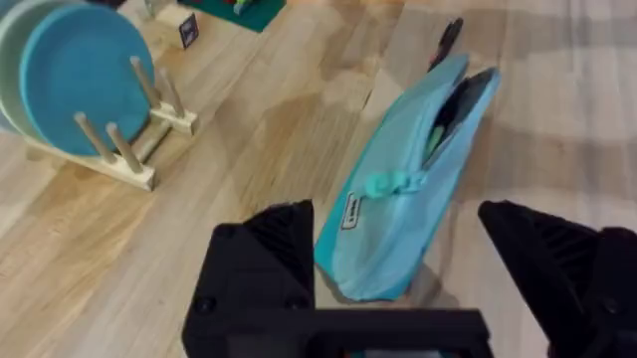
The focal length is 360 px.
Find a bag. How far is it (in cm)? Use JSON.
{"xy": [392, 202], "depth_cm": 23.0}
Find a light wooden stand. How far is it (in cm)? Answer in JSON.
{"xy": [122, 165], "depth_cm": 30.5}
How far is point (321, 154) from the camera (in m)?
0.351
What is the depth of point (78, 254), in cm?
28.3
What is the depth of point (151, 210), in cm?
30.6
